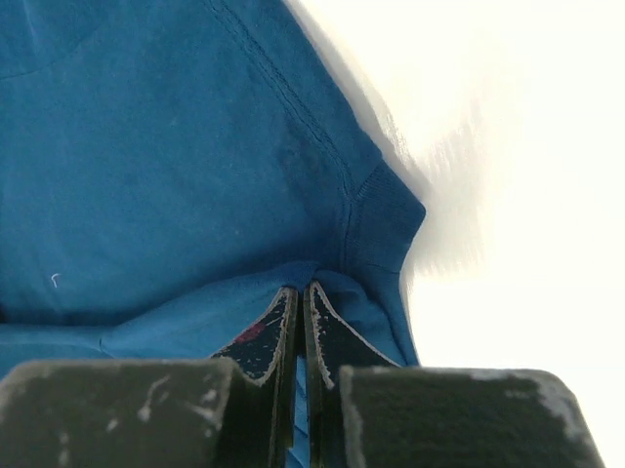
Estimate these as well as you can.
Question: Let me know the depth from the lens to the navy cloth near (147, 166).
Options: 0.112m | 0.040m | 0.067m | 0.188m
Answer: 0.188m

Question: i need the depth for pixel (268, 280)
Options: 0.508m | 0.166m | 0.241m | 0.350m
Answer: 0.166m

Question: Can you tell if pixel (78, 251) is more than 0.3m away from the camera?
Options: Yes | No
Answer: No

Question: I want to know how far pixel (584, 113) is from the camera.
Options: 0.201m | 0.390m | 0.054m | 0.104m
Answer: 0.104m

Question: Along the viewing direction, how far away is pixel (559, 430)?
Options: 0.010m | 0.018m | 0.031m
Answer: 0.031m

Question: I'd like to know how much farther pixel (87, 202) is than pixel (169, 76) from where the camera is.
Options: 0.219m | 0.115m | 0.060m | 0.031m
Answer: 0.060m

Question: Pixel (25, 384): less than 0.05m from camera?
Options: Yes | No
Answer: Yes

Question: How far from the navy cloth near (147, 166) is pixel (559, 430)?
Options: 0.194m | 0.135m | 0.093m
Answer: 0.194m

